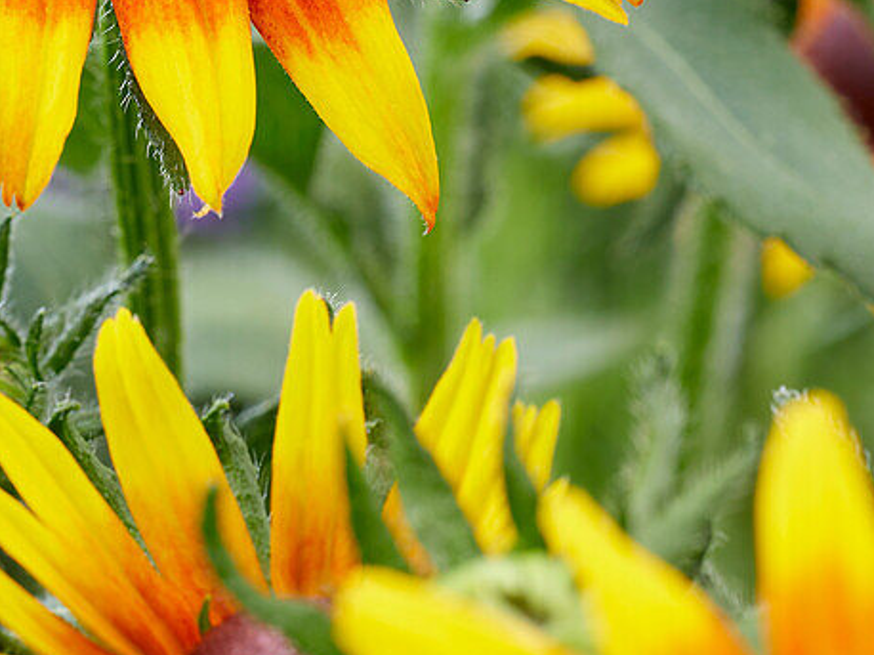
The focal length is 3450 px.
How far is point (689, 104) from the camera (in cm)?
28.4
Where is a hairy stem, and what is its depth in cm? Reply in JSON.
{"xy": [145, 218], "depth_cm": 26.2}
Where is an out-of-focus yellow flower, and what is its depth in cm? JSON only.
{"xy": [172, 564], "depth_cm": 23.1}
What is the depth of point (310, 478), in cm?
23.3
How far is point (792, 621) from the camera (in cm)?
20.3
